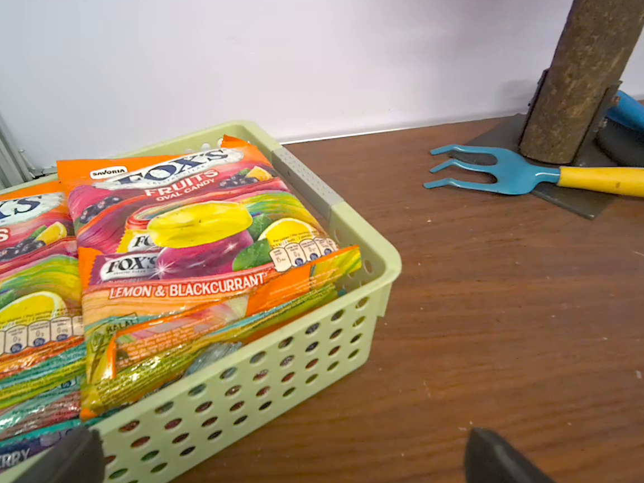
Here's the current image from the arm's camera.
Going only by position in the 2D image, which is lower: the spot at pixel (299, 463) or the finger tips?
The spot at pixel (299, 463) is lower in the 2D image.
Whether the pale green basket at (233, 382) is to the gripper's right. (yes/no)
No.
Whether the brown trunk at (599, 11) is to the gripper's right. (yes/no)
Yes.
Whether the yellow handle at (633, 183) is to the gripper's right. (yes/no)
Yes.
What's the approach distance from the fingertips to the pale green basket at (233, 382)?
Approximately 5.9 centimeters.
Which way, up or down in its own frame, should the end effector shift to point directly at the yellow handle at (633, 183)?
Go down.
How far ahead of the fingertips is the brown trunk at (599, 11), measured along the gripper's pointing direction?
28.3 centimeters more.
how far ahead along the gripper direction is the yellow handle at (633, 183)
Looks like 24.7 centimeters.
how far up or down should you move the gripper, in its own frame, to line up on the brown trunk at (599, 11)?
Move 9.0 centimeters up.
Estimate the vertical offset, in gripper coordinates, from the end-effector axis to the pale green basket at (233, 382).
Move the gripper 5.3 centimeters down.
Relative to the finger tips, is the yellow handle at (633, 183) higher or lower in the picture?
In the picture, the yellow handle at (633, 183) appears higher than the finger tips.
